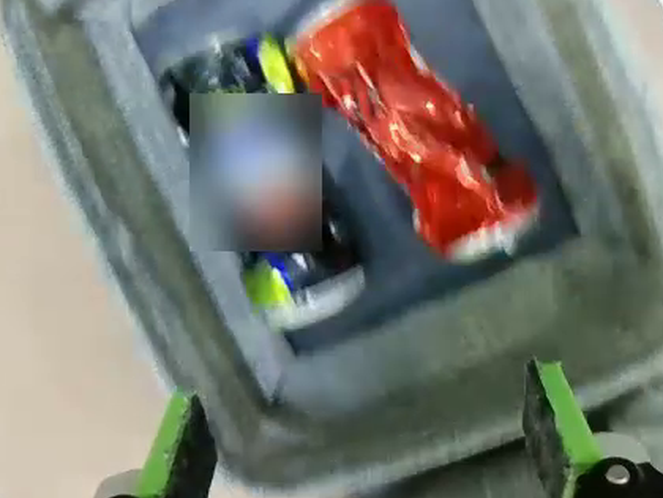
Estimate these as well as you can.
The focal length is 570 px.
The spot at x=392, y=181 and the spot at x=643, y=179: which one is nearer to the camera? Weighing the spot at x=392, y=181 against the spot at x=643, y=179 for camera distance, the nearer is the spot at x=643, y=179.
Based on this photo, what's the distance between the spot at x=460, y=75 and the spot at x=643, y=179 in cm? The Euclidean distance from the spot at x=460, y=75 to the spot at x=643, y=179 measures 10.4 cm.
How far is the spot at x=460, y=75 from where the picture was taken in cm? Looking through the camera, the spot at x=460, y=75 is about 26.1 cm away.
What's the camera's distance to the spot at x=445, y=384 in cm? From the viewpoint of this photo, the spot at x=445, y=384 is 27.5 cm away.
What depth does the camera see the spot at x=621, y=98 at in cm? Along the camera's viewing axis, the spot at x=621, y=98 is 18.7 cm out.
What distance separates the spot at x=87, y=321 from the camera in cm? The camera is separated from the spot at x=87, y=321 by 33.6 cm.
